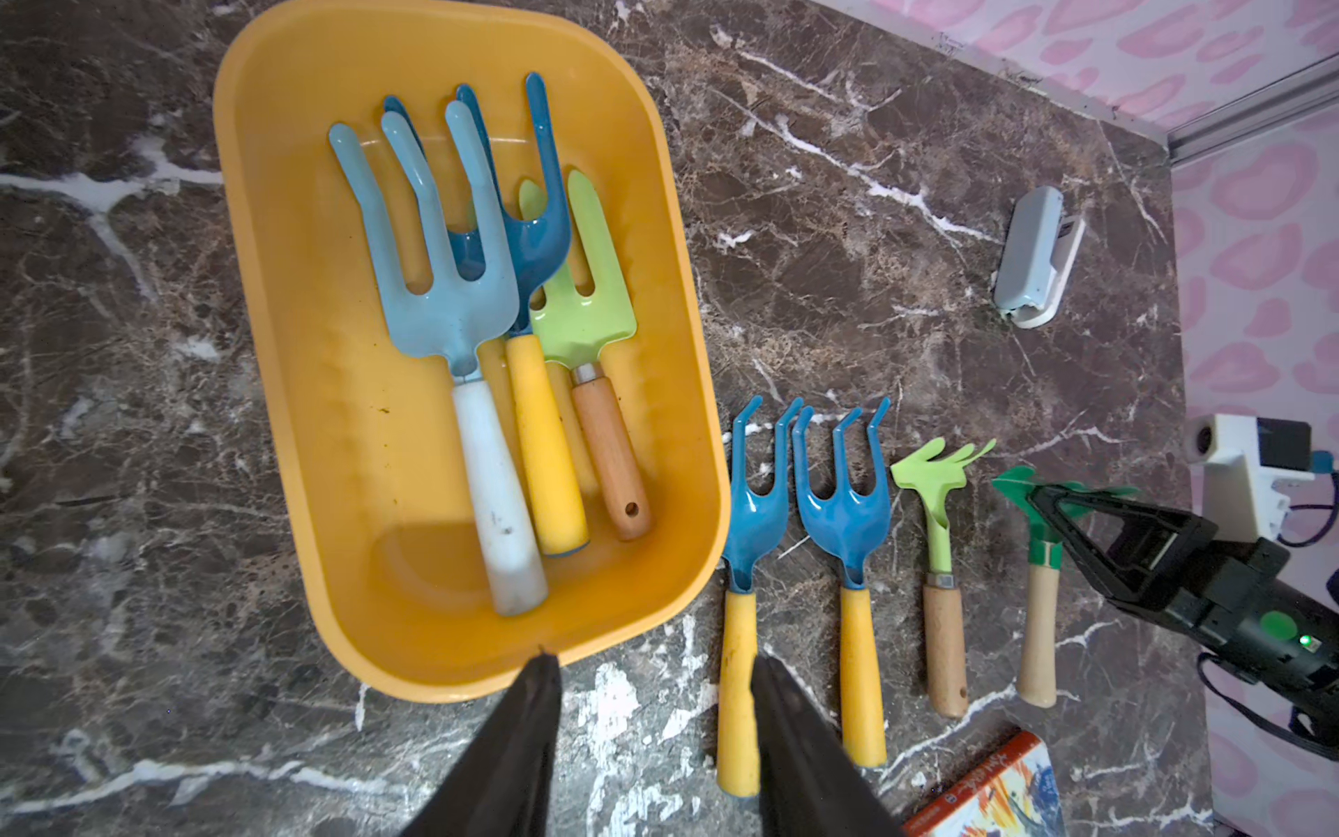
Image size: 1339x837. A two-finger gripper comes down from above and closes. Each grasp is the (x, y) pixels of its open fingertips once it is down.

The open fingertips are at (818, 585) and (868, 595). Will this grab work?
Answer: Yes

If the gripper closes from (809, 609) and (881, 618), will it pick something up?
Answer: Yes

